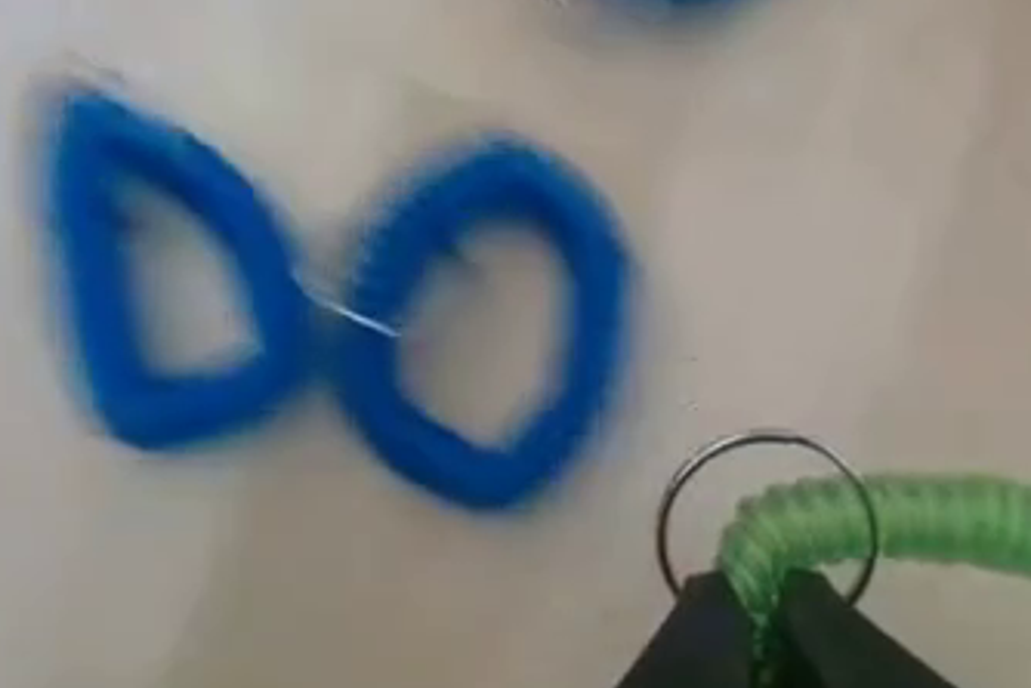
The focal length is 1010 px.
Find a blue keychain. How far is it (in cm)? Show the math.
Pixel: (115, 149)
Opposite edges: (132, 110), (222, 434)
Size in pixels = sqrt((222 - 132)^2 + (434 - 110)^2) = 336 px
Physical size ≈ 5.3 cm
Distance from the camera = focal length * physical size / size in pixels = 1010 * 5.3 / 336 = 15.9 cm
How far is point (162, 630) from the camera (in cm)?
15.0
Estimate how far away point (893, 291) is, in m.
0.17
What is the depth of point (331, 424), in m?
0.16
